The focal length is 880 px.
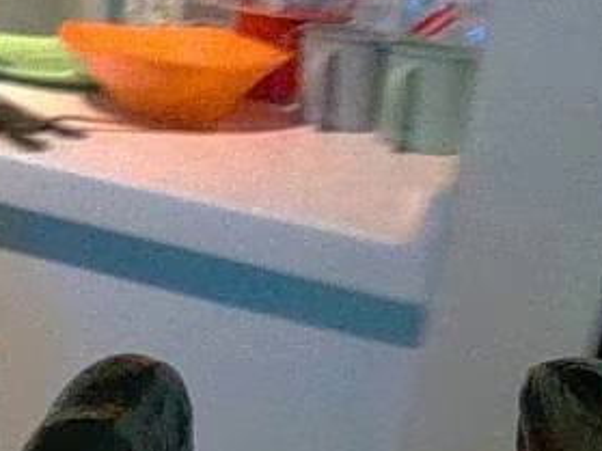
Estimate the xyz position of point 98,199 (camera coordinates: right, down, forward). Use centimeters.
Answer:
(-13.0, -1.6, 55.6)

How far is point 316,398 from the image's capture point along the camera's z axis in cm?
55.2

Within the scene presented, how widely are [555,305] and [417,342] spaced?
85 mm

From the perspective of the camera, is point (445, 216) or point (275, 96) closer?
point (445, 216)

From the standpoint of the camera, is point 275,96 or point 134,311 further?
point 275,96

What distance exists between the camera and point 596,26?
1.384 ft

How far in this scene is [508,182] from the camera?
0.46 metres

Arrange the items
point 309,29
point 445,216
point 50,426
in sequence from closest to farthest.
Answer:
point 50,426, point 445,216, point 309,29

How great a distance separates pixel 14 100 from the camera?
73.6 cm

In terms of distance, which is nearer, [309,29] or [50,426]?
[50,426]

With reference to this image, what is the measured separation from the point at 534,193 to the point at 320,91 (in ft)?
1.07

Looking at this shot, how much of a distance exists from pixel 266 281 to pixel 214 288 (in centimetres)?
3.8

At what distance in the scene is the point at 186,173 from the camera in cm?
58.3

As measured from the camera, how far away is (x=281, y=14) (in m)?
0.81

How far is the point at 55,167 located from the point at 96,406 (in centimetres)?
50.7

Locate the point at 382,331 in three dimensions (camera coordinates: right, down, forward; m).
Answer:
(0.048, 0.064, 0.519)

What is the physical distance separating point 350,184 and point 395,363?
0.447ft

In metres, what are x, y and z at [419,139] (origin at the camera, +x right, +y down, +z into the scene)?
(0.093, -0.067, 0.704)

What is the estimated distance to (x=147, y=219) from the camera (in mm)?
546

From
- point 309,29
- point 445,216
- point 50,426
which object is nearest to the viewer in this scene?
point 50,426

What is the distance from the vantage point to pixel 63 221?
58.4cm

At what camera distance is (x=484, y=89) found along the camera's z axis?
451 millimetres

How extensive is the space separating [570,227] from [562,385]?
0.38 meters
